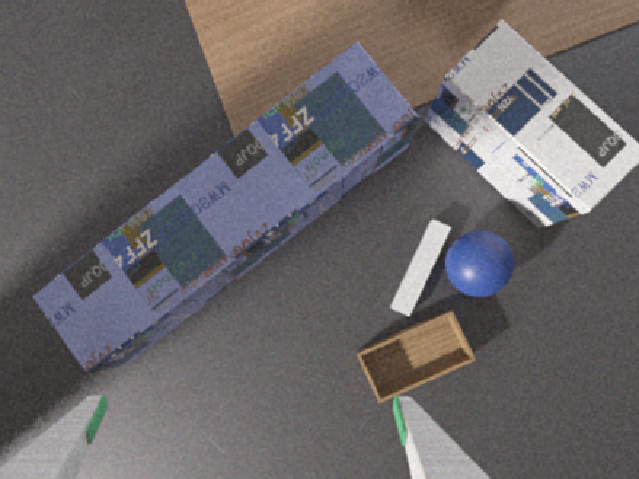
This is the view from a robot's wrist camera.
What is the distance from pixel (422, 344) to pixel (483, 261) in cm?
8
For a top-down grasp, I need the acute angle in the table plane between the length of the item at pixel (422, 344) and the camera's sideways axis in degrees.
25
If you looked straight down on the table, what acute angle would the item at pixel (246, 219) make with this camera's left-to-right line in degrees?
38
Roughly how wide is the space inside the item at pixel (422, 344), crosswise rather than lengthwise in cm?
3
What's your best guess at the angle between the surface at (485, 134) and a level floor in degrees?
90
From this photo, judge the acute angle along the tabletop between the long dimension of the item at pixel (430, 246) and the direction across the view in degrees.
65
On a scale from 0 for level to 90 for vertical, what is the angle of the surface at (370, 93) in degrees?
0
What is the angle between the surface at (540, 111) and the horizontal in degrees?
0
